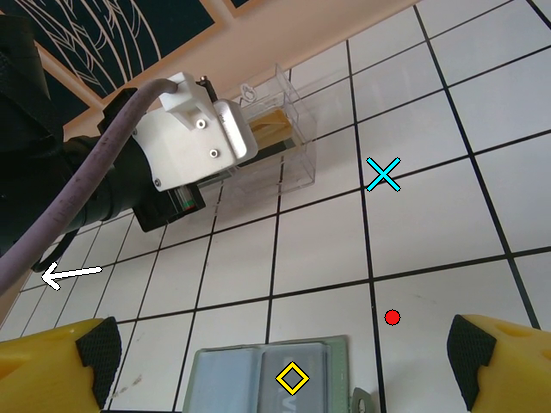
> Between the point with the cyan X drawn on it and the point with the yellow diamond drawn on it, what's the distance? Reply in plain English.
The point with the cyan X drawn on it and the point with the yellow diamond drawn on it are 205 mm apart.
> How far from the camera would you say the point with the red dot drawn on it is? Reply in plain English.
The camera is separated from the point with the red dot drawn on it by 256 mm.
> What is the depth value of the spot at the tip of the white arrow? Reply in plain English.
The distance from the camera to the spot at the tip of the white arrow is 642 mm.
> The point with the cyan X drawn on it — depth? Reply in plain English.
The camera depth at the point with the cyan X drawn on it is 336 mm.
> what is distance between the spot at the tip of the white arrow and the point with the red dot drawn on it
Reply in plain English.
Taking depth into account, the spot at the tip of the white arrow and the point with the red dot drawn on it are 656 mm apart.
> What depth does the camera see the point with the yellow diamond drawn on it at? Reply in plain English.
The distance from the camera to the point with the yellow diamond drawn on it is 266 mm.
